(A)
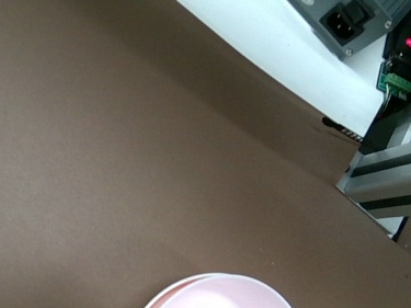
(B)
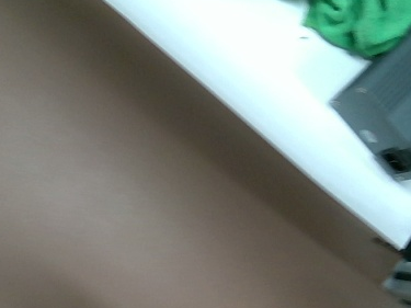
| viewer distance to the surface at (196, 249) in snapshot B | 41.4 cm |
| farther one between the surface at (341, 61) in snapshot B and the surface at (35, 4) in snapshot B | the surface at (341, 61) in snapshot B |
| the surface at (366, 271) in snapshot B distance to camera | 46.1 cm |
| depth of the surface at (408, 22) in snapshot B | 48.6 cm |
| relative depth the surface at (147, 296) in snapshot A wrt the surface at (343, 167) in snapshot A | -7.7 cm |
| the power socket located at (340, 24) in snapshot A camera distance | 36.9 cm |
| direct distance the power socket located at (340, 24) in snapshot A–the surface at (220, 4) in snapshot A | 9.8 cm |
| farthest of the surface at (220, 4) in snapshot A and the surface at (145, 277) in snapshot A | the surface at (220, 4) in snapshot A |
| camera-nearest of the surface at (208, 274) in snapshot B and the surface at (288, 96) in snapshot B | the surface at (208, 274) in snapshot B |
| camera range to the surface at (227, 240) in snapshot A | 30.7 cm |
